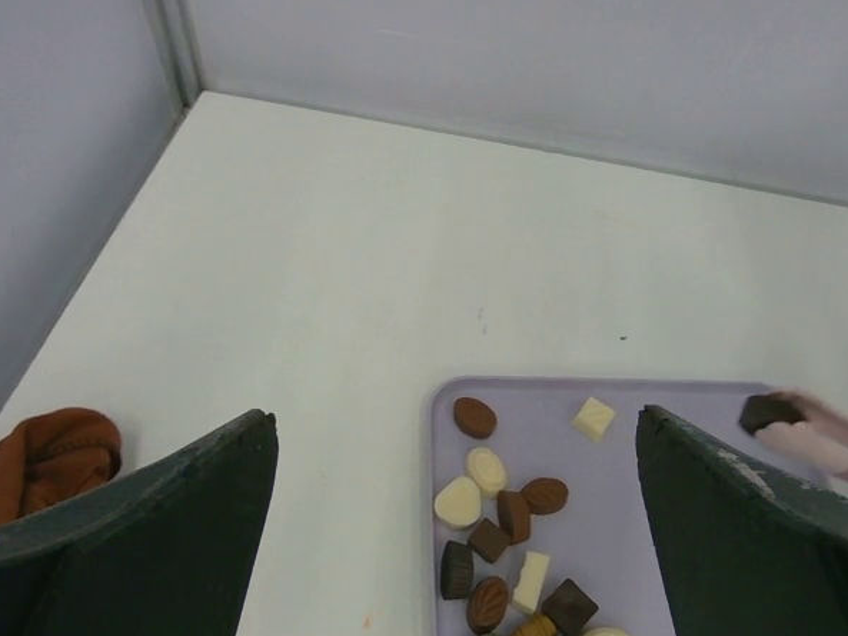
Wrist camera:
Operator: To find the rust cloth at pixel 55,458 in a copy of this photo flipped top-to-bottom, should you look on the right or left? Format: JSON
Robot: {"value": "left"}
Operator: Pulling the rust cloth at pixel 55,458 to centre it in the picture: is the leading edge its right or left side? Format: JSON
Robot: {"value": "right"}
